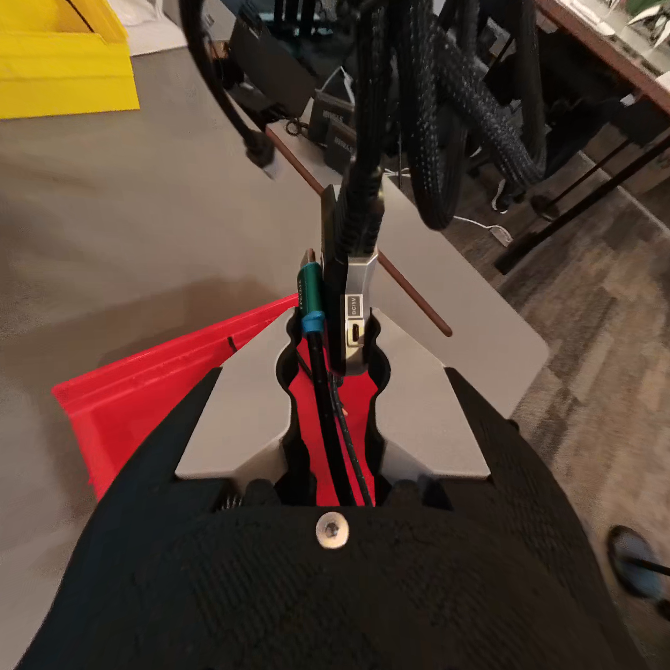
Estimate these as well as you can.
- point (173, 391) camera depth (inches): 12.1
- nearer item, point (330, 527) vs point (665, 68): point (330, 527)
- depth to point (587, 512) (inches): 48.3
